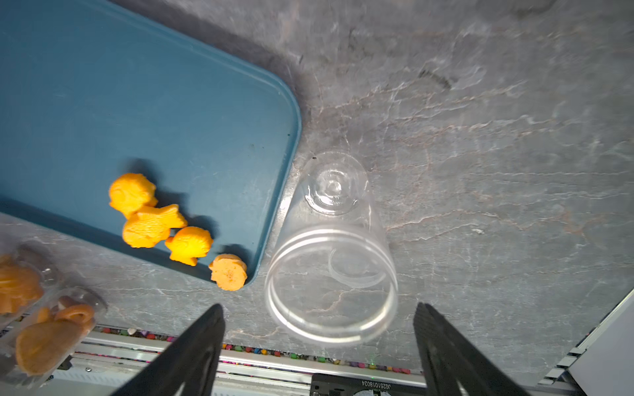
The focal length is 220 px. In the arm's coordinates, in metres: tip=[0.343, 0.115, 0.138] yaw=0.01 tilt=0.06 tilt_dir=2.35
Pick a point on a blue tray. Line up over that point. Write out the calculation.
Blue tray: pixel (120, 96)
Going straight down, the gripper lands at: (326, 192)
Error right in the image ~ -0.175 m
Error up in the image ~ 0.077 m
Image right, in the arm's axes = (cos(yaw), sin(yaw)) = (cos(0.01), sin(0.01)) = (1.000, 0.010)
Image up, in the arm's axes = (-sin(yaw), cos(yaw)) = (-0.010, 1.000)
Move = error right * image right + error up * image up = -0.175 * (1.000, 0.010) + 0.077 * (-0.010, 1.000) = (-0.176, 0.075) m
New position = tip + move = (0.343, 0.115) + (-0.176, 0.075) = (0.167, 0.190) m
Length of the move = sqrt((-0.176)**2 + 0.075**2) = 0.191 m
Lined up before the move (within 0.02 m)? 0.191 >= 0.02, so no
